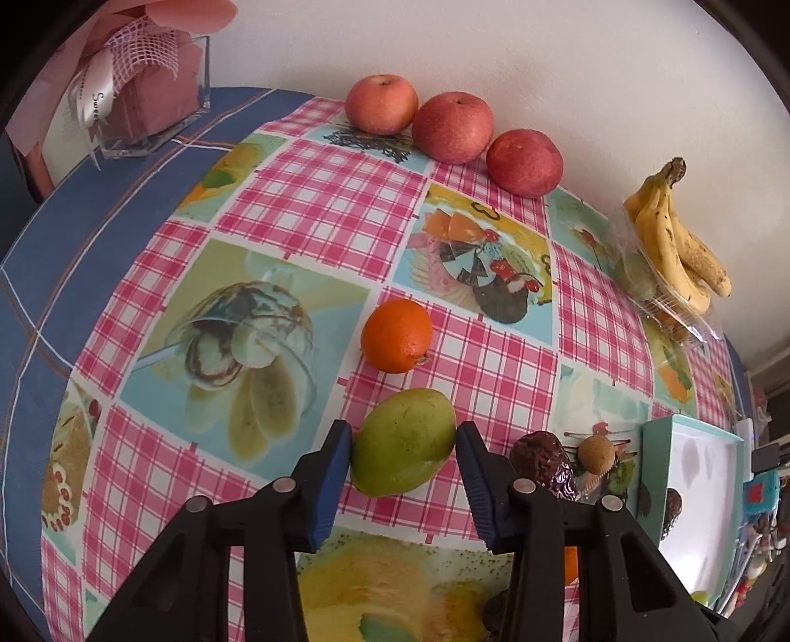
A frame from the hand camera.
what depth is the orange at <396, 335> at About 13 cm.
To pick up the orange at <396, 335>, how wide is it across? About 3 cm.
